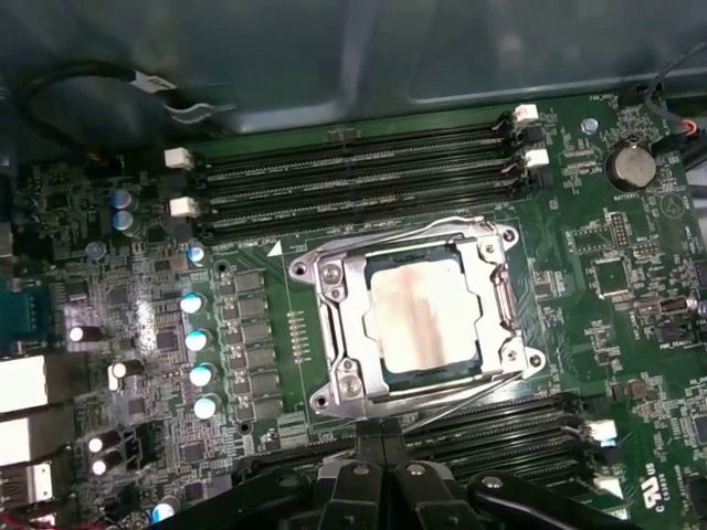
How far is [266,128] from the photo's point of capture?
194 millimetres

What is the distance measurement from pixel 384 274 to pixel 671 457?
0.151 metres

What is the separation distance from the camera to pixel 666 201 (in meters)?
0.207

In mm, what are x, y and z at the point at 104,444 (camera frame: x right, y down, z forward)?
(-91, 65, 160)

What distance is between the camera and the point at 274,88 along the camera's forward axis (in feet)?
0.557

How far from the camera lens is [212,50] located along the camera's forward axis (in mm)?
140

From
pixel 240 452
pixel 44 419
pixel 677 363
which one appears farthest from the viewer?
pixel 677 363

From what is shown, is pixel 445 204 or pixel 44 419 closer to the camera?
pixel 44 419

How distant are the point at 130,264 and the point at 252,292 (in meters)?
0.052

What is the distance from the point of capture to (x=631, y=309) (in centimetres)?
19.8

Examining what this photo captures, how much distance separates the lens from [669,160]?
210mm

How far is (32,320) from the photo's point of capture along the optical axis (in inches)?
6.62

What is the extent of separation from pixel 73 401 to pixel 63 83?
117 mm

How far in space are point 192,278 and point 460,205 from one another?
119 millimetres

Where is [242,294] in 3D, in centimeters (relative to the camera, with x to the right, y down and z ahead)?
(-4.5, 1.0, 18.0)

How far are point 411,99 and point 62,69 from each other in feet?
0.424

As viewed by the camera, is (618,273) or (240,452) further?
(618,273)

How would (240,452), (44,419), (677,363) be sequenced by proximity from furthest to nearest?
(677,363), (240,452), (44,419)

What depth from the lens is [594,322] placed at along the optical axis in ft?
0.641

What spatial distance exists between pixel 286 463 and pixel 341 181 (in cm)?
11.9

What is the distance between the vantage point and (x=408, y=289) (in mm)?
181

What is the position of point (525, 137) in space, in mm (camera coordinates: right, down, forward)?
(74, -56, 186)
